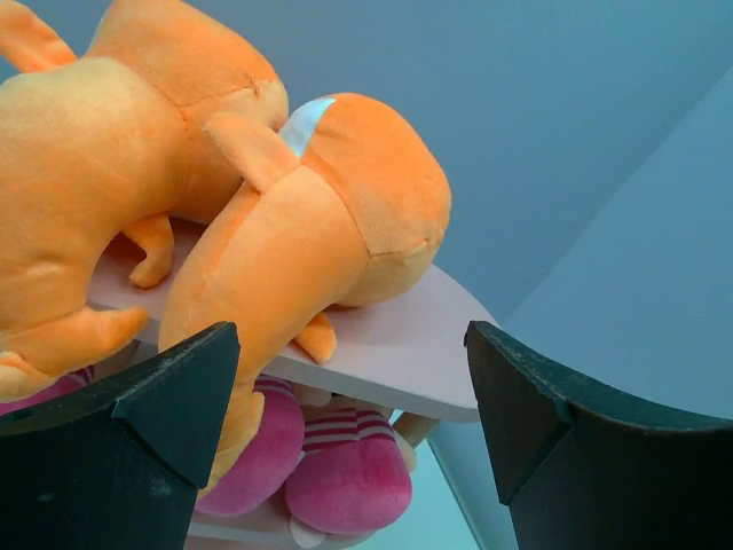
- the surface at (x=61, y=477) distance from viewpoint: 7 cm
- the surface at (x=418, y=523) camera depth: 62 cm
- depth at the surface at (x=158, y=178): 19 cm
- camera-nearest of the surface at (x=179, y=222) and the surface at (x=569, y=209): The surface at (x=179, y=222)
- the surface at (x=44, y=394)–the surface at (x=158, y=178) distance: 12 cm
- the surface at (x=44, y=394) depth (from camera): 22 cm
